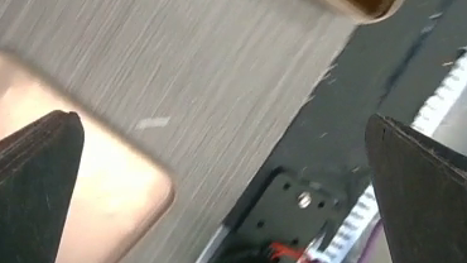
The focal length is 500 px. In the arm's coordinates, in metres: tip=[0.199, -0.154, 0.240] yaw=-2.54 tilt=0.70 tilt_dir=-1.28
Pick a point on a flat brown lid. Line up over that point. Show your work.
Flat brown lid: at (99, 189)
Where the gripper would land: (149, 17)
Offset right in the picture ≈ -0.044 m
Offset up in the picture ≈ -0.133 m
Picture right, in the arm's axes = (cos(yaw), sin(yaw)) = (cos(-2.54), sin(-2.54)) = (-0.824, -0.566)
Picture up, in the arm's axes = (-sin(yaw), cos(yaw)) = (0.566, -0.824)
Move = offset right · picture right + offset up · picture up = -0.044 · (-0.824, -0.566) + (-0.133) · (0.566, -0.824) = (-0.039, 0.134) m
Target = tip + move = (0.199, -0.154) + (-0.039, 0.134) = (0.160, -0.020) m
Length of the move = √((-0.039)² + 0.134²) = 0.140 m
Already lined up (within 0.02 m)? 0.140 ≥ 0.02, so no
